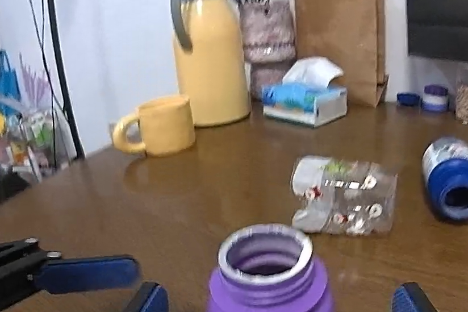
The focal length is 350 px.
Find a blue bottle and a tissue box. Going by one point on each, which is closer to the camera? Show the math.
Blue bottle: pixel (454, 181), depth ≈ 30.0 cm
Tissue box: pixel (287, 102), depth ≈ 61.9 cm
Comparison: 30.0 < 61.9
Answer: blue bottle
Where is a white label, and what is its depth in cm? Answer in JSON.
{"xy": [448, 148], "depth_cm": 33.6}
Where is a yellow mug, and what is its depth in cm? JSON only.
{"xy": [164, 122], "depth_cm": 51.9}
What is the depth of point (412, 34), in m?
0.57
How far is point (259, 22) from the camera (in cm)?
70.8
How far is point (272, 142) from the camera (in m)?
0.55
